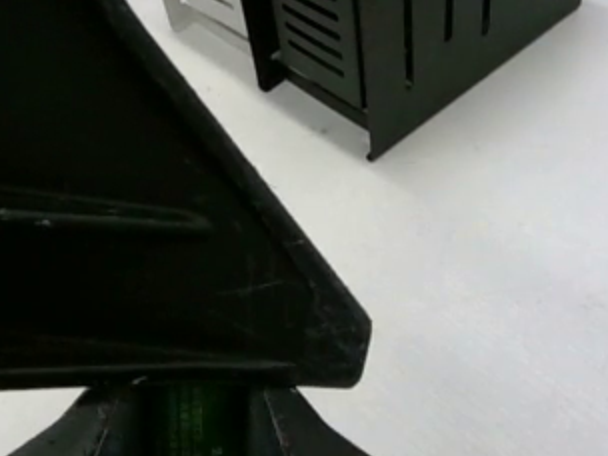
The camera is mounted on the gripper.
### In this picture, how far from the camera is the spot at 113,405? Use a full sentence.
In this image, the depth of the spot at 113,405 is roughly 0.112 meters.

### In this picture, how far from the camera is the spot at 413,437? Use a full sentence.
In this image, the depth of the spot at 413,437 is roughly 0.363 meters.

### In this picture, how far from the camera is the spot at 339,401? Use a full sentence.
In this image, the depth of the spot at 339,401 is roughly 0.379 meters.

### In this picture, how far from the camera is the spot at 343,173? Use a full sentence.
In this image, the depth of the spot at 343,173 is roughly 0.477 meters.

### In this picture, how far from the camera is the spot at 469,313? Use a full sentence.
In this image, the depth of the spot at 469,313 is roughly 0.404 meters.

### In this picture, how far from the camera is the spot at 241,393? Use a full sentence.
In this image, the depth of the spot at 241,393 is roughly 0.131 meters.

